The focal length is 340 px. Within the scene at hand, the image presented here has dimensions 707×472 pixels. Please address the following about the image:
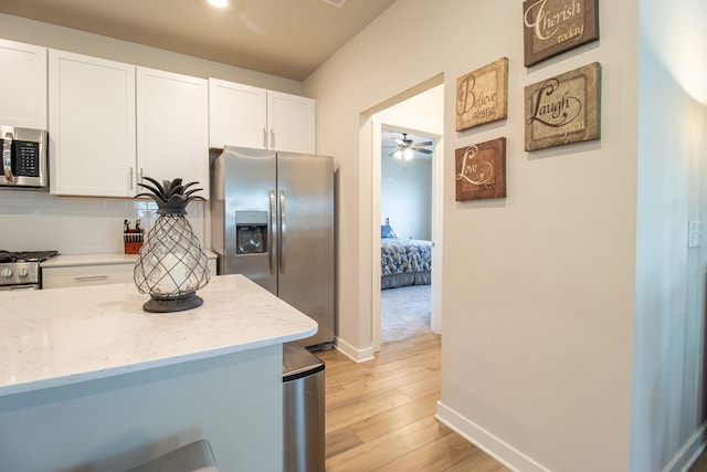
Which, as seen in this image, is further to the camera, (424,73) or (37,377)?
(424,73)

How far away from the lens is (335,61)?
3.17 meters

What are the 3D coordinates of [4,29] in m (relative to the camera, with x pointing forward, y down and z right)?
(2.60, -1.57, -2.64)

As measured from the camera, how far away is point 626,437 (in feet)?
4.19

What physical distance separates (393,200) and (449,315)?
669cm

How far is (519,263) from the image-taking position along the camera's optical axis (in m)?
1.64

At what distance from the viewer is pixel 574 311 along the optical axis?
1.43 m

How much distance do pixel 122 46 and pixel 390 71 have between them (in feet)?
7.71

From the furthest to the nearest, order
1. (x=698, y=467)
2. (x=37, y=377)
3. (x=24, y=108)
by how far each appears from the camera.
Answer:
(x=24, y=108) → (x=698, y=467) → (x=37, y=377)

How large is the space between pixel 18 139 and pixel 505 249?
3.17 meters

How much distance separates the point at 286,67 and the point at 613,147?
9.99 ft

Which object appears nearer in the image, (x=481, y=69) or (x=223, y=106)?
(x=481, y=69)

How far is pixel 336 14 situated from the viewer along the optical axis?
2564 millimetres

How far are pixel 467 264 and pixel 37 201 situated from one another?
129 inches

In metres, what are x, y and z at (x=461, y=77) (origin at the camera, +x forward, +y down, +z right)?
(1.88, -0.86, 0.59)

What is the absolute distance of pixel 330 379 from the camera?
260 cm

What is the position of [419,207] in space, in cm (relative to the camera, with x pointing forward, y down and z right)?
(908, -76, 174)

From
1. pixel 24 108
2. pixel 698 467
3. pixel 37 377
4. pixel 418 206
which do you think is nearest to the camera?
pixel 37 377

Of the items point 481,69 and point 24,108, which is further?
point 24,108

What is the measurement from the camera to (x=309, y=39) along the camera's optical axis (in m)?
2.90

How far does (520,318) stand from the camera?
1635 mm

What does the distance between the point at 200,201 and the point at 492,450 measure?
299 cm

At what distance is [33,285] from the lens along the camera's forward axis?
2234mm
